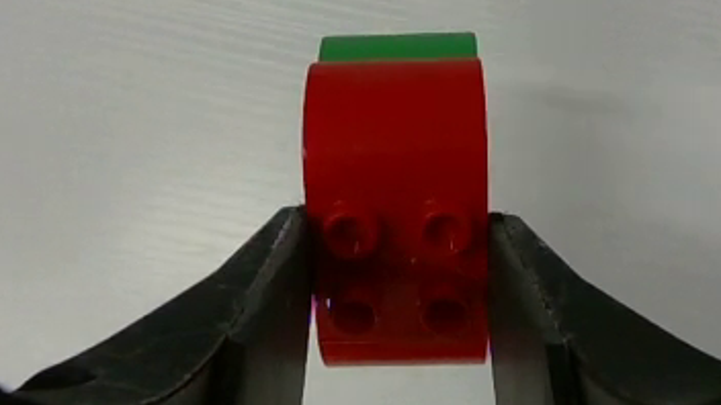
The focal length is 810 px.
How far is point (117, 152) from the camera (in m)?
0.274
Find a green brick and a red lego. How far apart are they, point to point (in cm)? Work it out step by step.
Green brick: pixel (357, 46), depth ≈ 15.8 cm
Red lego: pixel (394, 138), depth ≈ 13.7 cm
Difference in the image plane ≈ 1.9 cm
Depth difference = 15.8 − 13.7 = 2.1 cm
Distance = √(difference in the image plane² + depth difference²) = √(1.9² + 2.1²) = 2.8 cm
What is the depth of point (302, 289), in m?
0.128
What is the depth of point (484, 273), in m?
0.141
